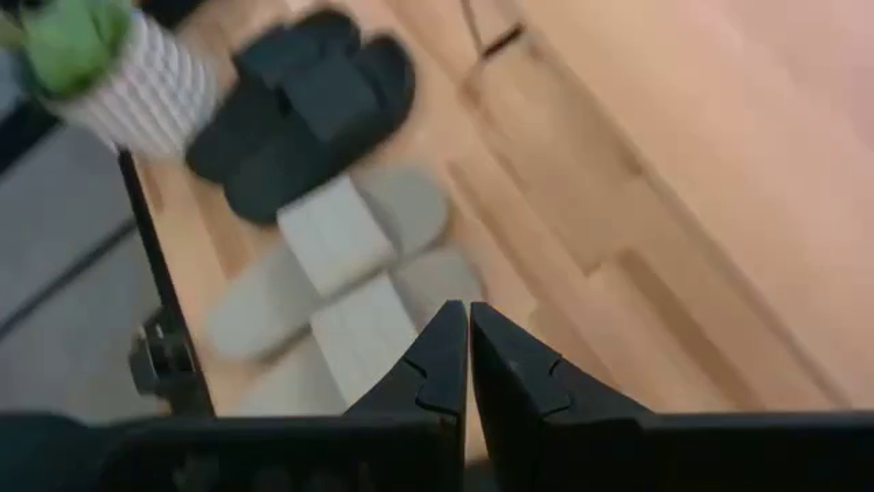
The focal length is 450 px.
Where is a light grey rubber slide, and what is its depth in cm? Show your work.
Pixel: (372, 217)
Endpoints: (285, 207), (343, 292)
Size in pixels = √((343 - 285)² + (292 - 207)²) = 103 px
Actual size ≈ 8.7 cm
Depth = focal length · actual size / size in pixels = 450 · 8.7 / 103 = 38.0 cm
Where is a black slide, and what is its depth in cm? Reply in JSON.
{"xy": [350, 93], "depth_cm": 40.4}
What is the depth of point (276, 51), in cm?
43.9
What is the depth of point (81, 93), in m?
0.414
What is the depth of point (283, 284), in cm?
42.5
